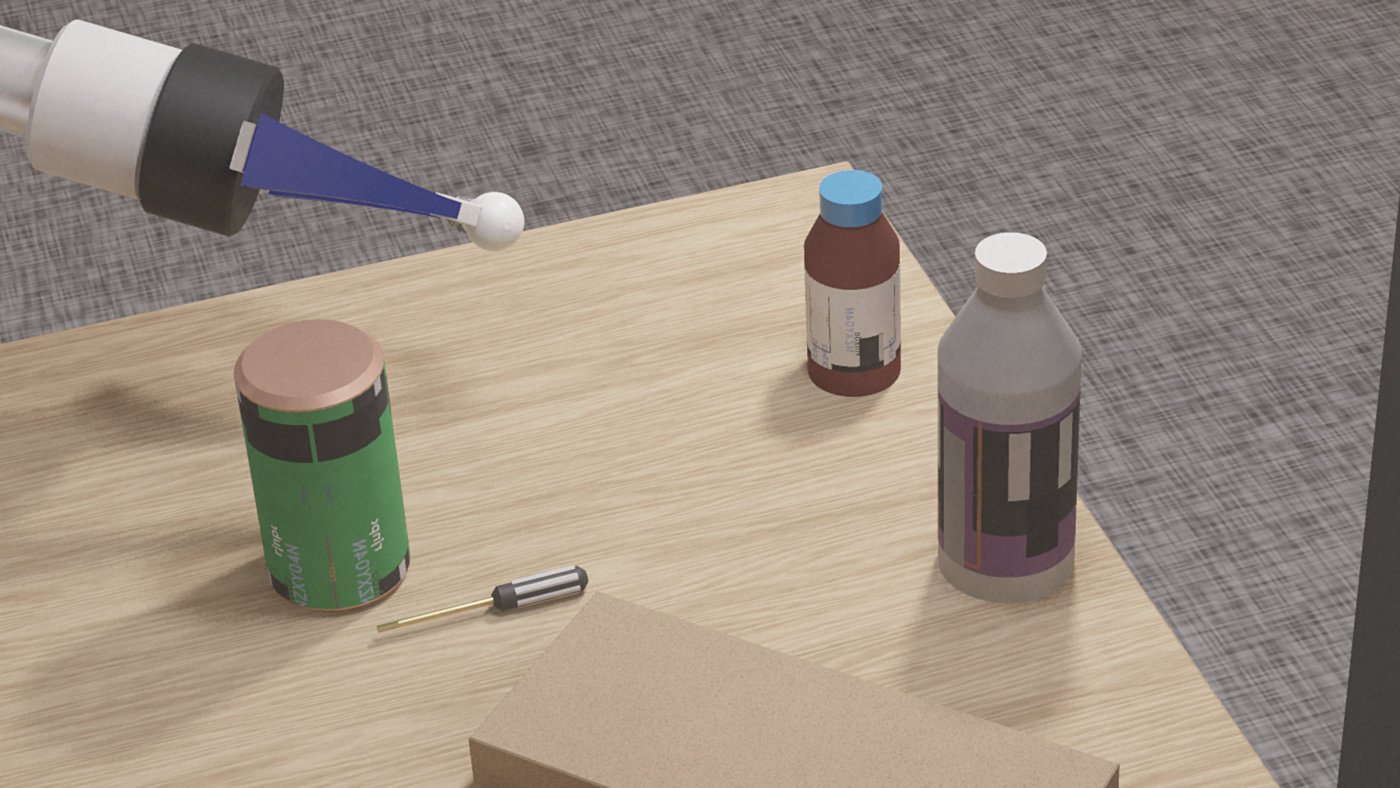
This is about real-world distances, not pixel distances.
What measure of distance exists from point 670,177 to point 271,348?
151.3 cm

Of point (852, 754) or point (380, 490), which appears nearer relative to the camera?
point (852, 754)

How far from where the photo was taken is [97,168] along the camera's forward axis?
56.04 inches

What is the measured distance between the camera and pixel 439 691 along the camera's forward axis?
1355 millimetres

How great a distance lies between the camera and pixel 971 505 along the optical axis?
135.8 centimetres

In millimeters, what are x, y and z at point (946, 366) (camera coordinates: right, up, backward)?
(106, 12, -1329)

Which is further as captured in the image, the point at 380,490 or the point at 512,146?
the point at 512,146

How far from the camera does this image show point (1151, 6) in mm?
3063

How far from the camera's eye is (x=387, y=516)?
1.383m

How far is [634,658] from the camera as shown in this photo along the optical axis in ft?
4.350

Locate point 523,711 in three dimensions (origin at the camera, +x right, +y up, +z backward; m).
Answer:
(-0.075, -0.134, -1.302)

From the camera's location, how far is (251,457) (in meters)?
1.364

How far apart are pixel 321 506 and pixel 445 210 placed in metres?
0.153

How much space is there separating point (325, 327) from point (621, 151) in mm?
1539

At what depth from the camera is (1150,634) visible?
4.471ft

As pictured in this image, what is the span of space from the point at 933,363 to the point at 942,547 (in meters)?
0.164

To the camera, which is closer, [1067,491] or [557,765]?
[557,765]

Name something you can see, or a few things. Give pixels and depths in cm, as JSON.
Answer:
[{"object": "bottle", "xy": [852, 289], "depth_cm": 147.5}, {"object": "screwdriver", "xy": [512, 595], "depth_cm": 138.9}]
